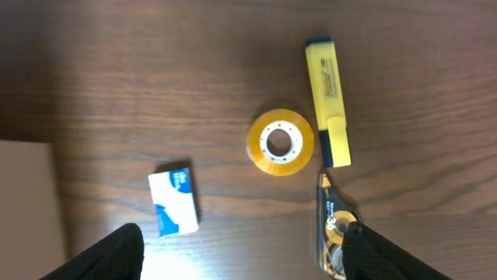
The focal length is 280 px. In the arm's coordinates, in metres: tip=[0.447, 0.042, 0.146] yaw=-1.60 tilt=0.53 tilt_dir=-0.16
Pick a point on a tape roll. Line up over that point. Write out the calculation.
Tape roll: at (280, 120)
Going straight down, the gripper lands at: (227, 197)
Gap right in the image ≈ 0.043 m
Gap up in the image ≈ 0.065 m
Image right, in the arm's axes = (cos(yaw), sin(yaw)) = (cos(-1.60), sin(-1.60)) = (-0.029, -1.000)
Image up, in the arm's axes = (-sin(yaw), cos(yaw)) = (1.000, -0.029)
Move = gap right × image right + gap up × image up = 0.043 × (-0.029, -1.000) + 0.065 × (1.000, -0.029) = (0.064, -0.045) m
New position = tip + move = (0.447, 0.042) + (0.064, -0.045) = (0.511, -0.003) m
Distance to move = √(0.064² + (-0.045)²) = 0.078 m
Already lined up (within 0.02 m)? 0.078 ≥ 0.02, so no
